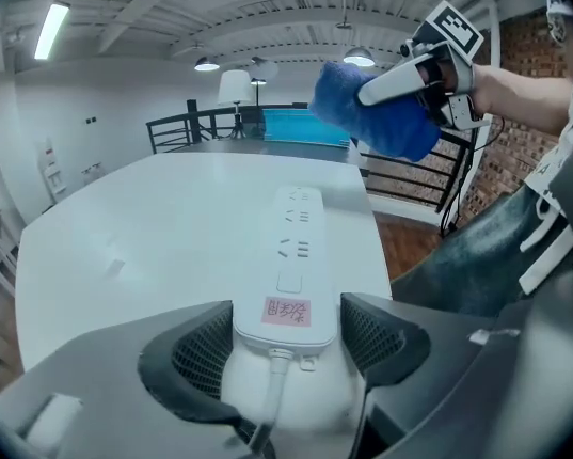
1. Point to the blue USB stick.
not visible
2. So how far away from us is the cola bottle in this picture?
not in this picture
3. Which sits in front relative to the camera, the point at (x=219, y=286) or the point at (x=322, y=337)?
the point at (x=322, y=337)
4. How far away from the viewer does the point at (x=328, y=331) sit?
7.4 centimetres
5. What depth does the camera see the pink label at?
8.5 centimetres
